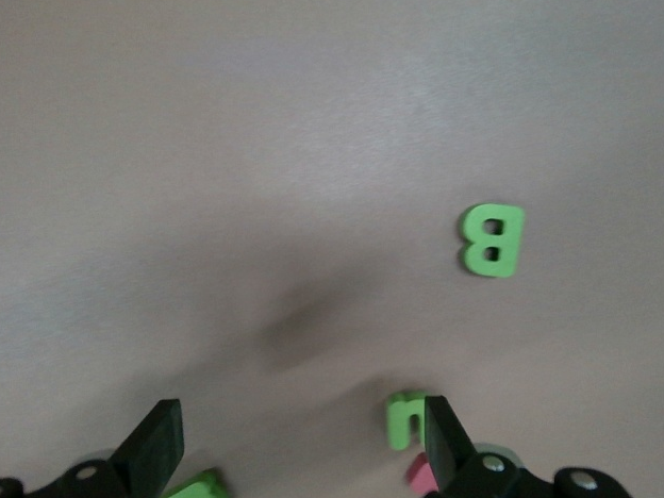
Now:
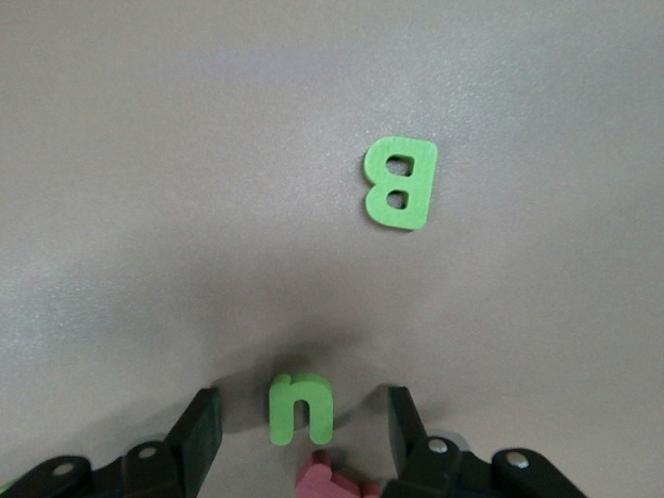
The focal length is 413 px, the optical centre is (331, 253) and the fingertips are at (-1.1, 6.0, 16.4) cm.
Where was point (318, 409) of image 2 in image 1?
[423, 421]
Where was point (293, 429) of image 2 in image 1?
[408, 437]
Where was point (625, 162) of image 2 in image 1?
out of view
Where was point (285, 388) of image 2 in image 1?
[403, 405]
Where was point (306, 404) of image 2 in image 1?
[414, 416]
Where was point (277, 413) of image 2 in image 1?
[396, 425]
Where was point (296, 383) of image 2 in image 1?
[411, 401]
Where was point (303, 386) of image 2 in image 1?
[417, 404]
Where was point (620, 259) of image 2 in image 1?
out of view
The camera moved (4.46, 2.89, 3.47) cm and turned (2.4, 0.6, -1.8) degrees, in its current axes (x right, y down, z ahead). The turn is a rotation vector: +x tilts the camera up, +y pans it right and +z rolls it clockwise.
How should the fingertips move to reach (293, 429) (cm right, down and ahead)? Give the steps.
In image 1: (408, 437)
Lens distortion: small
Without the rotation = (408, 437) rotated by (-2.4, -0.6, 1.8) degrees = (399, 460)
Parallax in x = 399 - 293 = 106 px
Pixels from centre = 399 - 331 = 68 px
Depth = (focal length * move right - pixels from centre * move ahead) / parallax = (413 * 4.46 - 68 * 3.47) / 106 = (1841.98 - 235.96) / 106 = 1606.02 / 106 = 15.2 cm
Right of the camera = (x - centre x) * depth / focal length = (293 - 331) * 15.2 / 413 = -1.4 cm
Down from the camera = (y - centre y) * depth / focal length = (429 - 253) * 15.2 / 413 = 6.5 cm
Offset = (right, down, depth) - fingertips = (-1.4, 6.5, 15.2) - (-1.1, 6.0, 16.4) = (-0.3, 0.5, -1.2) cm
Between the fingers? yes
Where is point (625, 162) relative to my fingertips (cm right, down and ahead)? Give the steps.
In image 1: out of view, so can't triangulate
Depth: about 15.1 cm
Right of the camera: about 10.9 cm
Down from the camera: about -3.4 cm
Offset = (right, down, depth) - fingertips = (10.9, -3.4, 15.1) - (-1.1, 6.0, 16.4) = (12.0, -9.4, -1.3) cm
Between the fingers? no
